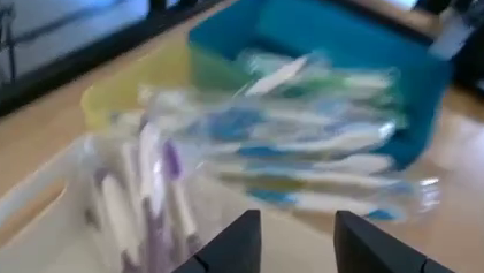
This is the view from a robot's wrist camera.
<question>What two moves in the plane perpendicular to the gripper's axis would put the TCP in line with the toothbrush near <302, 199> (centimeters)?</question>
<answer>right by 1.7 cm and down by 5.4 cm</answer>
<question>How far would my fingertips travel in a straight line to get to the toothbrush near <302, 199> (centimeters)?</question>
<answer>14.2 cm</answer>
